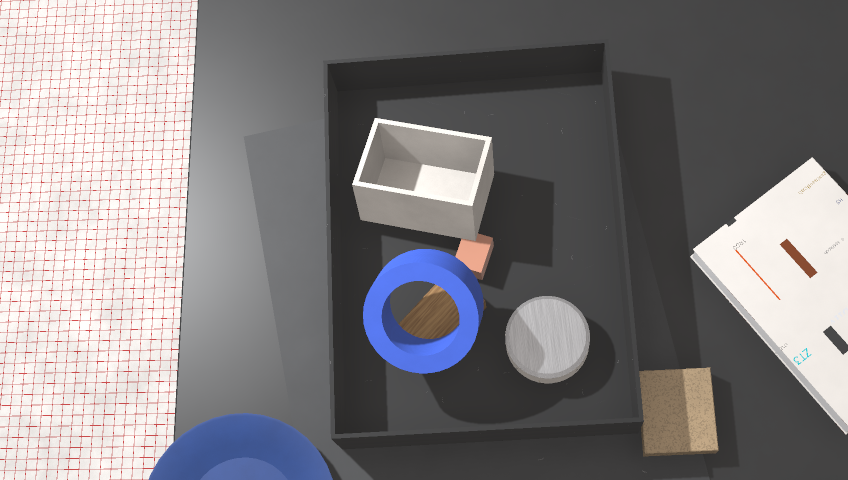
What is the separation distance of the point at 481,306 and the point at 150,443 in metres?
0.925

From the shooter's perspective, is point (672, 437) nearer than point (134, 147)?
Yes

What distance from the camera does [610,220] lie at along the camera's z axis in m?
1.357

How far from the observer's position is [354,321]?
1349 mm

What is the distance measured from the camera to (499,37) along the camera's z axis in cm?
143.5

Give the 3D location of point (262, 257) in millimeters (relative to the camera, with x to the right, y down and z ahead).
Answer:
(-174, 19, 1383)

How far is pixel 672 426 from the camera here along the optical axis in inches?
49.96

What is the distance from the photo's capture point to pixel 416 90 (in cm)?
142.0

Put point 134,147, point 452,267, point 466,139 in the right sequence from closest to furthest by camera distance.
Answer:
point 452,267, point 466,139, point 134,147

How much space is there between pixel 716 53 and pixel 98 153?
1.147 m

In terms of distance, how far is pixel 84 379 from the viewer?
2044 millimetres

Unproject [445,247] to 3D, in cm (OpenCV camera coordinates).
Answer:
(2.3, 0.8, 136.4)

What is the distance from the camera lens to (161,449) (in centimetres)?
200.0

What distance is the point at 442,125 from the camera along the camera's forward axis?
140.5 cm

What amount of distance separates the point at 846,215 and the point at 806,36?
0.713 ft

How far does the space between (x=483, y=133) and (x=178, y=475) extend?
1.584ft

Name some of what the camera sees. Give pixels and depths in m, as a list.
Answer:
- block (476, 254): 1.328 m

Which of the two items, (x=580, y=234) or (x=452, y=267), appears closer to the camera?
(x=452, y=267)
